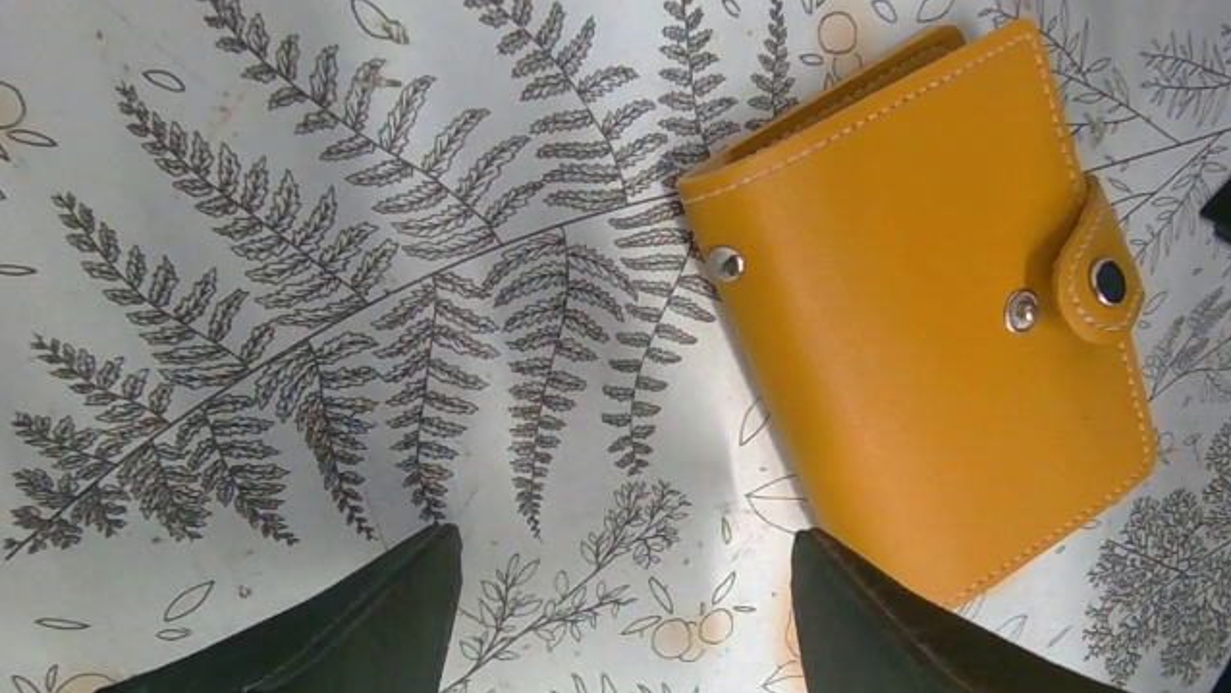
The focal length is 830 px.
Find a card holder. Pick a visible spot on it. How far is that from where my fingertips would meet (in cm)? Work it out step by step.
Where the fingertips would meet: at (624, 544), depth ≈ 14.9 cm
Card holder: at (907, 232), depth ≈ 15.4 cm
Ahead = object depth - fingertip depth = 15.4 - 14.9 = 0.5 cm
Right of the fingertips ≈ 5.3 cm
Down from the fingertips ≈ -5.7 cm
Total distance = sqrt(ahead^2 + right^2 + down^2) = sqrt(0.5^2 + 5.3^2 + (-5.7)^2) = 7.8 cm
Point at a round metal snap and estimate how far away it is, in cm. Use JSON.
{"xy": [1106, 271], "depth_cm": 16.4}
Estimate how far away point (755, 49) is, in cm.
15.4
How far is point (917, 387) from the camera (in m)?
0.161
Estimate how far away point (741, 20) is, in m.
0.151
